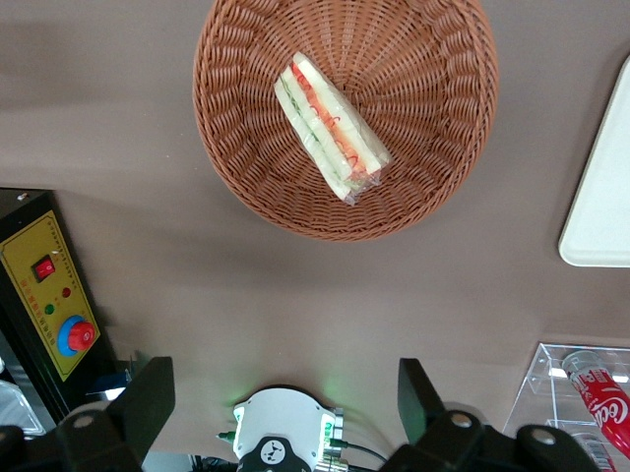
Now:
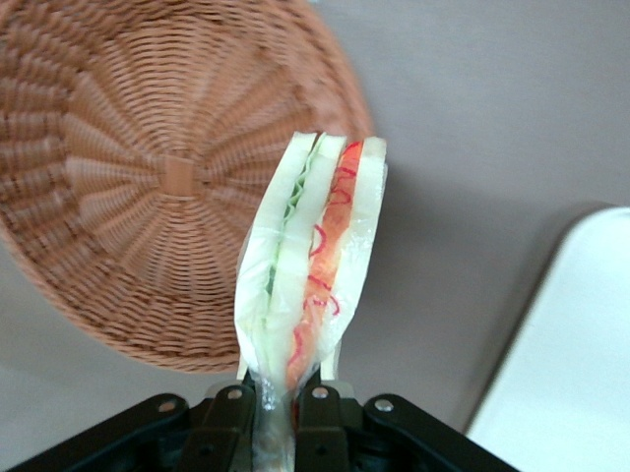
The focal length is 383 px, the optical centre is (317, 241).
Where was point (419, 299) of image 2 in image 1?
[519, 144]
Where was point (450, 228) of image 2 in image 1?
[536, 86]
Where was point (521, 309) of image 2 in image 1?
[593, 129]
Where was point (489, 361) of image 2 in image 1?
[573, 173]
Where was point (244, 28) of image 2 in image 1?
out of view
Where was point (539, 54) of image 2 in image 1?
out of view
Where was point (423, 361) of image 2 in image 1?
[526, 188]
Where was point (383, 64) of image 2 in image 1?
out of view
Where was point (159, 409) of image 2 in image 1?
on the gripper
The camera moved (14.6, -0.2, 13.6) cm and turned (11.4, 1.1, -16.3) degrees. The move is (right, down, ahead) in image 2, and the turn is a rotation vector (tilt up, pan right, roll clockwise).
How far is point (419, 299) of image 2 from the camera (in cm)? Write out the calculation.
Same point in image 1: (519, 144)
Lens distortion: small
Corrected for the turn = (519, 144) rotated by (-11.4, -1.1, 16.3) degrees = (515, 279)
Disparity in x = 515 - 419 = 96 px
Pixels from centre = 515 - 317 = 198 px
Depth = (focal length * move right - pixels from centre * move ahead) / disparity = (383 * 14.6 - 198 * 13.6) / 96 = (5591.8 - 2692.8) / 96 = 2899 / 96 = 30.2 cm
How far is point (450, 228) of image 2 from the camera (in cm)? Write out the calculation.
Same point in image 1: (536, 86)
Lens distortion: small
Corrected for the turn = (536, 86) rotated by (-11.4, -1.1, 16.3) degrees = (540, 231)
Disparity in x = 540 - 450 = 90 px
Pixels from centre = 540 - 317 = 223 px
Depth = (focal length * move right - pixels from centre * move ahead) / disparity = (383 * 14.6 - 223 * 13.6) / 90 = (5591.8 - 3032.8) / 90 = 2559 / 90 = 28.4 cm
